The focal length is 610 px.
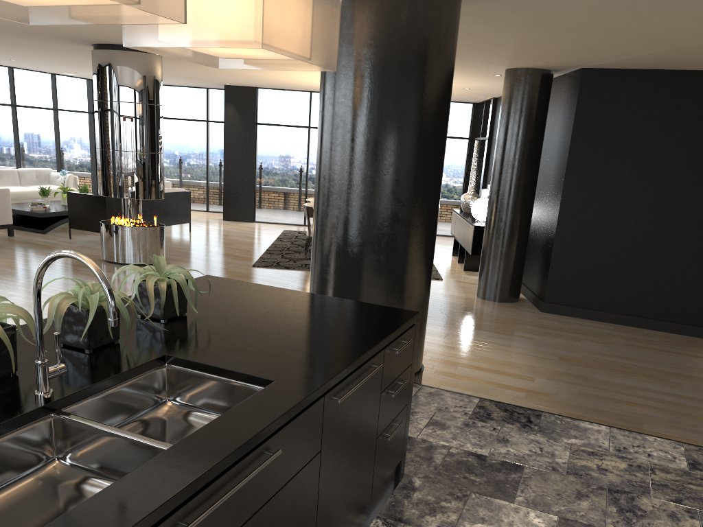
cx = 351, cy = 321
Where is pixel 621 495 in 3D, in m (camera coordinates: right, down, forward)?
(1.33, 0.85, 2.97)

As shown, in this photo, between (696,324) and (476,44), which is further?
(696,324)

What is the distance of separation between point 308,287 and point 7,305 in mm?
5987

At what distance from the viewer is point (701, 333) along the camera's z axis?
21.8ft

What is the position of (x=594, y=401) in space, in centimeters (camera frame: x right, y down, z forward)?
(188, 62, 469)

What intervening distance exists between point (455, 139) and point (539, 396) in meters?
8.91

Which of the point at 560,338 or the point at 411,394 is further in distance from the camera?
the point at 560,338

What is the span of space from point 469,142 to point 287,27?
1115 cm

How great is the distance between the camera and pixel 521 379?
16.5 feet

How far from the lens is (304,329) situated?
2389 millimetres

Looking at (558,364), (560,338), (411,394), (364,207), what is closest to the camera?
(411,394)

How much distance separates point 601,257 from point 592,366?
1900 millimetres

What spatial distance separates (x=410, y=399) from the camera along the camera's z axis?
113 inches

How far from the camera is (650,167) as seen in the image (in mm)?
6478

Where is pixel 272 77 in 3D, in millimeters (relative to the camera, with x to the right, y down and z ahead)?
(-1326, -4075, 10131)

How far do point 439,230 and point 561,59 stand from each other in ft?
22.8

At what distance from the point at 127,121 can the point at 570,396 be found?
6.18 m

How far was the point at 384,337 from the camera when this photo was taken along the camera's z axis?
7.74 feet

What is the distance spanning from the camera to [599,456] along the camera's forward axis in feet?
11.0

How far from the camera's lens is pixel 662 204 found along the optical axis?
21.4 ft

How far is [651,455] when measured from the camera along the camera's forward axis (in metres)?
3.40

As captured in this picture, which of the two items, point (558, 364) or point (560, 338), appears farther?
point (560, 338)

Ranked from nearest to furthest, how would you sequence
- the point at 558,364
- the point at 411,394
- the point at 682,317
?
the point at 411,394
the point at 558,364
the point at 682,317
